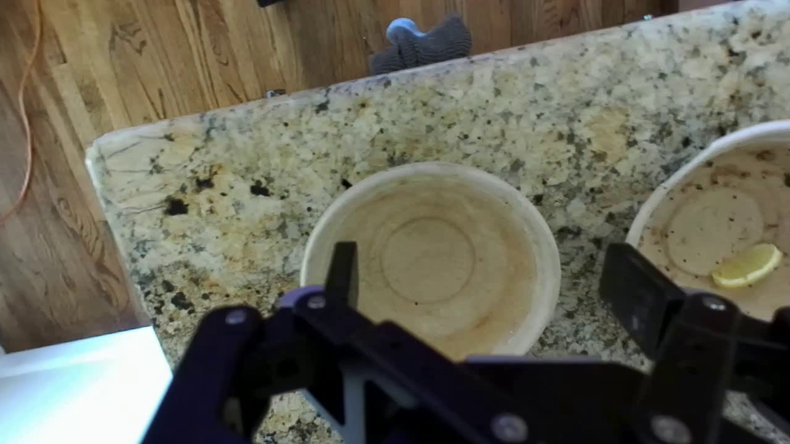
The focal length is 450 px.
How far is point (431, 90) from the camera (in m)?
0.372
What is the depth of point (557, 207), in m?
0.402
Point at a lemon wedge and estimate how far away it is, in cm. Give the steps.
Pixel: (750, 266)
Opposite edges: (740, 251), (755, 282)
Span in the image = √((755 − 740)² + (282 − 251)²) = 34 px
Physical span ≈ 2.9 cm
Depth = focal length × physical span ÷ span in the image = 450 × 2.9 ÷ 34 = 38.4 cm
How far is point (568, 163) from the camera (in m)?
0.389
